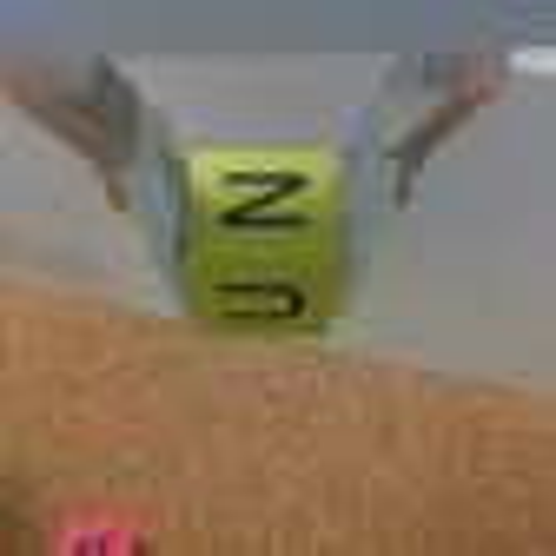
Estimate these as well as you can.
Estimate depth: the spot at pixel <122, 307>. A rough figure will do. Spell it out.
Fifty-three centimetres.
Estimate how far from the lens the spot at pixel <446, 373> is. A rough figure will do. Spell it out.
Fifty-two centimetres.
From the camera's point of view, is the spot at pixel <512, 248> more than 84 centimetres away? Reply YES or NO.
NO.
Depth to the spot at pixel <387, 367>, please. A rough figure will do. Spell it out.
Fifty-three centimetres.
